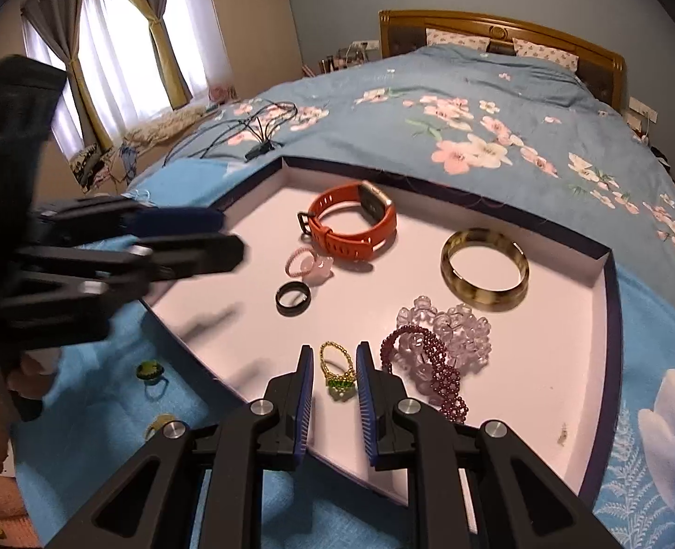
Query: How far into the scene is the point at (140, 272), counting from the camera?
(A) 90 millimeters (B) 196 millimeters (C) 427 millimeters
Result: A
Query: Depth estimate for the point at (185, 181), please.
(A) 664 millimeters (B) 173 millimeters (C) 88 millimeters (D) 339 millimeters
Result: D
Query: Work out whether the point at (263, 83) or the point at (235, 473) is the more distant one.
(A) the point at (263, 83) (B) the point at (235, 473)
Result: A
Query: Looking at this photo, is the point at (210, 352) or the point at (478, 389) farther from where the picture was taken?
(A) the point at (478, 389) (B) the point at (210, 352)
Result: B
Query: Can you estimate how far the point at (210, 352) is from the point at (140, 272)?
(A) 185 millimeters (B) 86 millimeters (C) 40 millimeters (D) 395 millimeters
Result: B
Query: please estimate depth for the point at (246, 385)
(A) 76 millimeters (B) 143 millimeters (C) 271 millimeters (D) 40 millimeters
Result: B
